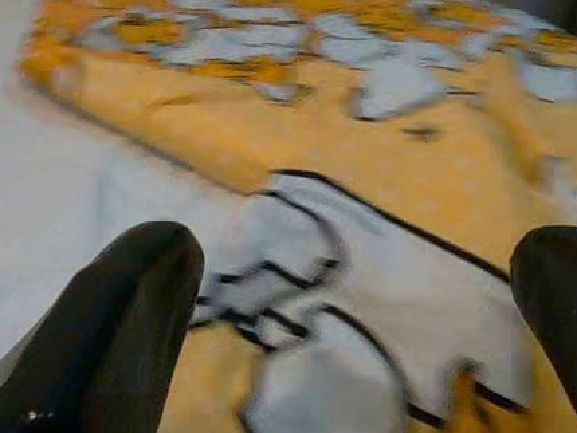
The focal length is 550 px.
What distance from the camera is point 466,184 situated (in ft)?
1.158

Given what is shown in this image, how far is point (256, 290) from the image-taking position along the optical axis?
328 millimetres

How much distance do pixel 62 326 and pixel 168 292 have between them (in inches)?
1.01

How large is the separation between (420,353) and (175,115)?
0.962 ft

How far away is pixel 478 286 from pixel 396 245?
0.054 metres

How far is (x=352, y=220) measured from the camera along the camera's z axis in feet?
1.144

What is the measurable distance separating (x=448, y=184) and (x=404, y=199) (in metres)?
0.032

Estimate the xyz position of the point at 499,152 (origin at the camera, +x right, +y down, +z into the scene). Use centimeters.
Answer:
(15.2, -4.6, 38.2)

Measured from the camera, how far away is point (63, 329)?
0.067 metres

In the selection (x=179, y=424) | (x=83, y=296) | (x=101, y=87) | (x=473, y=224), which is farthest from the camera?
(x=101, y=87)

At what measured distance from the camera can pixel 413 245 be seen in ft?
1.082

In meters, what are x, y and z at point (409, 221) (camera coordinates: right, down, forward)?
(0.077, 0.003, 0.341)

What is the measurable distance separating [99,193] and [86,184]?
0.019 metres

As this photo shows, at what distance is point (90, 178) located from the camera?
446 millimetres

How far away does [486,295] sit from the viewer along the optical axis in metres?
0.304

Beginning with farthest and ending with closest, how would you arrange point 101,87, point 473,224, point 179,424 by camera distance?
1. point 101,87
2. point 473,224
3. point 179,424

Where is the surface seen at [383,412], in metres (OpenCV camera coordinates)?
(0.051, 0.105, 0.294)

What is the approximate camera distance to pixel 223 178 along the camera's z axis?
432 millimetres

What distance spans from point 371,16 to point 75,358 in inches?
33.94

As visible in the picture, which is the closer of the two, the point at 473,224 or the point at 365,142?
the point at 473,224

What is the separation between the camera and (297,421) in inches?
11.49

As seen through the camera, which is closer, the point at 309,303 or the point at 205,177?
the point at 309,303

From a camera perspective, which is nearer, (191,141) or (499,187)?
(499,187)
